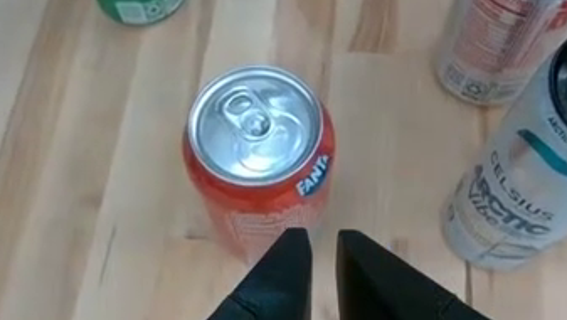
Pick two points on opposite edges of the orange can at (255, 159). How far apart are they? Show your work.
Actual span: about 6.1 cm
Edge pixels: (197, 187), (333, 124)
Apparent span = sqrt((333 - 197)^2 + (187 - 124)^2) = 150 px
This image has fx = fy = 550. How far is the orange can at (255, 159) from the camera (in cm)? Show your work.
Distance = focal length * actual span / apparent span = 550 * 6.1 / 150 = 22.4 cm
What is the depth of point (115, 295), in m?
0.315
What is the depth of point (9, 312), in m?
0.313
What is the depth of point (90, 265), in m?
0.322
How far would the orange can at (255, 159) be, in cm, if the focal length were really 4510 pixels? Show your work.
Distance = focal length * actual span / apparent span = 4510 * 6.1 / 150 = 183.4 cm
